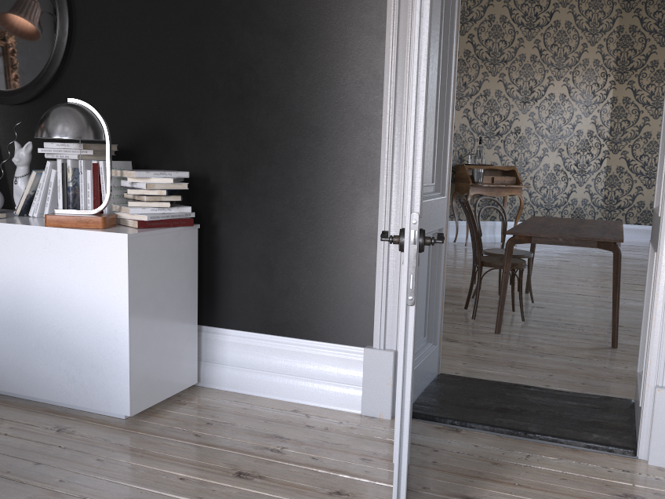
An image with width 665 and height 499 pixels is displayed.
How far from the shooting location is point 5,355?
11.3 ft

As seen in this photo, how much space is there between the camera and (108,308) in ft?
10.4

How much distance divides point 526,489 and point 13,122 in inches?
134

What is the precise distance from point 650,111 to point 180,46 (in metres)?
9.41

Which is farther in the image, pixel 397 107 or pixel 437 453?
pixel 397 107

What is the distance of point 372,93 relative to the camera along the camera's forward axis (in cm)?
325

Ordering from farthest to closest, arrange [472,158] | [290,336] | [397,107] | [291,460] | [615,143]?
[615,143]
[472,158]
[290,336]
[397,107]
[291,460]

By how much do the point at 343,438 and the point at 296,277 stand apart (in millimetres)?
845

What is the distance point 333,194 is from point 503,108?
26.4ft

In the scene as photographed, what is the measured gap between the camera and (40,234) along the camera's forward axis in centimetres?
326

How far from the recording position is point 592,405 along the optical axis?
139 inches

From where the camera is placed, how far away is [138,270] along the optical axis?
316 centimetres

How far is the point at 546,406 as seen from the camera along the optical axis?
3499 mm

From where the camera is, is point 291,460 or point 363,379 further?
point 363,379

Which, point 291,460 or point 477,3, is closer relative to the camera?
point 291,460

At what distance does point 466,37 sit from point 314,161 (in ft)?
25.8

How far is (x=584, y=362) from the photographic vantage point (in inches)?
174

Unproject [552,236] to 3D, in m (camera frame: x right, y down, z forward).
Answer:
(1.55, -0.09, 4.89)

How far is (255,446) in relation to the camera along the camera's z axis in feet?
9.86

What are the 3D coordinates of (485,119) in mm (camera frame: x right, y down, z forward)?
(2364, -1999, 10709)

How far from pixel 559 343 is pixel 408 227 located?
123 inches

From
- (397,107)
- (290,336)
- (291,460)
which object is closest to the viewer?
(291,460)

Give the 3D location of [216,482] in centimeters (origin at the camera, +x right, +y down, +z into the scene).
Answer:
(-45, 89, 266)
